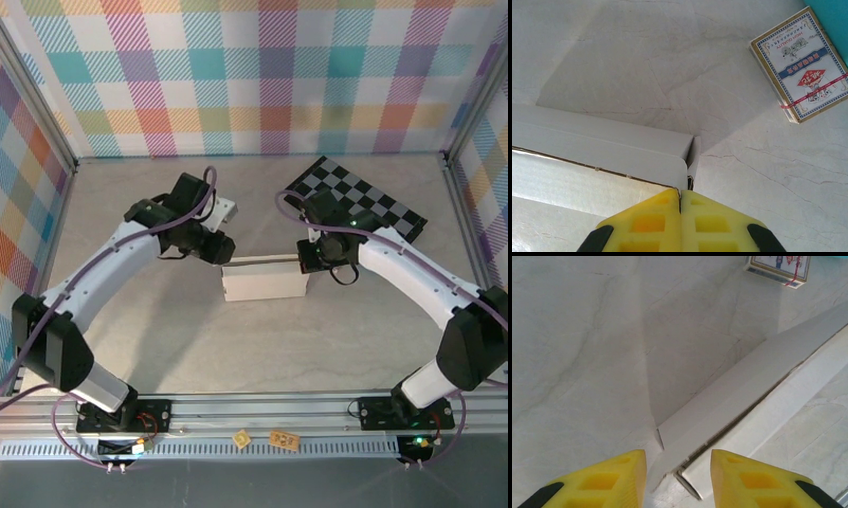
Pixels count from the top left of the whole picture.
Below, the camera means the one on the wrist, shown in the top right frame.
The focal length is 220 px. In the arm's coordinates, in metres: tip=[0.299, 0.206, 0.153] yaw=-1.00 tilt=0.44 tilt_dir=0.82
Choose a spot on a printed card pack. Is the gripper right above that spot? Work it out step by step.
Printed card pack: pixel (803, 64)
Going straight down, the gripper lands at: (693, 148)
Offset right in the picture ≈ 0.100 m
Offset up in the picture ≈ 0.081 m
Picture right, in the arm's axes = (cos(yaw), sin(yaw)) = (cos(-1.00), sin(-1.00)) = (0.540, -0.841)
Picture up, in the arm's axes = (-sin(yaw), cos(yaw)) = (0.841, 0.540)
Move = offset right · picture right + offset up · picture up = 0.100 · (0.540, -0.841) + 0.081 · (0.841, 0.540) = (0.122, -0.040) m
Goal = tip + move = (0.299, 0.206) + (0.122, -0.040) = (0.421, 0.166) m
Length of the move = √(0.122² + (-0.040)²) = 0.128 m
Lined up (within 0.02 m)? 0.128 ≥ 0.02, so no
